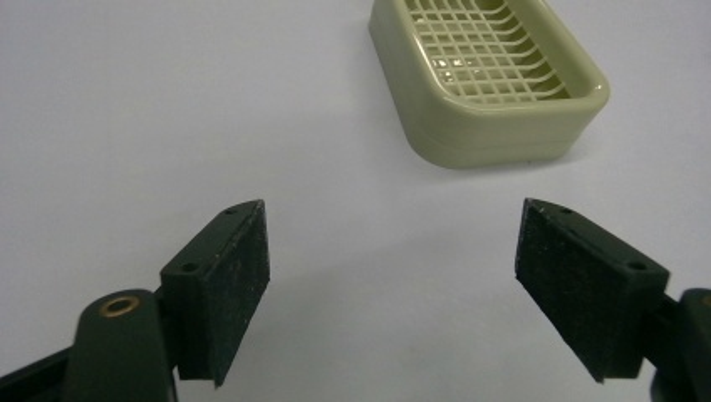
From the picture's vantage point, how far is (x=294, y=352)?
12.0 cm

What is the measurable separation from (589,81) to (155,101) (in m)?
0.199

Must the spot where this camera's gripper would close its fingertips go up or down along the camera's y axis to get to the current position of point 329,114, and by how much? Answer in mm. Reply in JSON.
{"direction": "up", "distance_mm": 49}

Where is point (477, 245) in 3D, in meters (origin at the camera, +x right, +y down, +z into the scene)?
(0.049, 0.018, 0.147)

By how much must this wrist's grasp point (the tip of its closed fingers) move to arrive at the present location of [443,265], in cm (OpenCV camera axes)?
(2.4, 1.7, 2.7)

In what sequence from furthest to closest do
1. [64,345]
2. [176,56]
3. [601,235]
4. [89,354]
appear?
[176,56]
[64,345]
[601,235]
[89,354]

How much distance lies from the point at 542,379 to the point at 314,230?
3.77 inches

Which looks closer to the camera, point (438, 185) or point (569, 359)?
point (569, 359)

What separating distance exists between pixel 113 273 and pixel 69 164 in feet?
0.183

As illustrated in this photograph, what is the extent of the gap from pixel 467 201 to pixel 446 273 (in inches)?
1.40

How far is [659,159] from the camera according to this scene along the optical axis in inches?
7.16

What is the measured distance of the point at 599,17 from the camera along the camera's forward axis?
0.248 m

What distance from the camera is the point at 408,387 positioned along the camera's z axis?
4.62 inches

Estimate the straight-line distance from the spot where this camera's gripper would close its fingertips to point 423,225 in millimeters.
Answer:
40

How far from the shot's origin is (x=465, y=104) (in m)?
0.144

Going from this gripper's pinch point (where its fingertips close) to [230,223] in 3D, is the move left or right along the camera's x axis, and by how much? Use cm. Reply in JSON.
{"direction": "left", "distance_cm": 3.8}

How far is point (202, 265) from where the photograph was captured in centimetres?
6.7

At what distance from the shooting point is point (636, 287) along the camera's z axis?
0.212 feet

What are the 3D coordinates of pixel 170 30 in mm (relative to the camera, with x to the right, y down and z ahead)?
(-101, -93, 197)

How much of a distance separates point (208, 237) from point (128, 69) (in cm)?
15.0

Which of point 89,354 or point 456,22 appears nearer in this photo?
point 89,354

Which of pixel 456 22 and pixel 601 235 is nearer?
pixel 601 235

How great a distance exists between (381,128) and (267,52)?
0.255 ft

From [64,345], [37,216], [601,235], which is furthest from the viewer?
[37,216]

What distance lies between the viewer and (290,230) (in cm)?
14.3

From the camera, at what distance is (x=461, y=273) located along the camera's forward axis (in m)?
0.140

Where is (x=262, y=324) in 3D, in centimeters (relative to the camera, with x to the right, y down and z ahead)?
(-3.2, 4.2, 12.3)
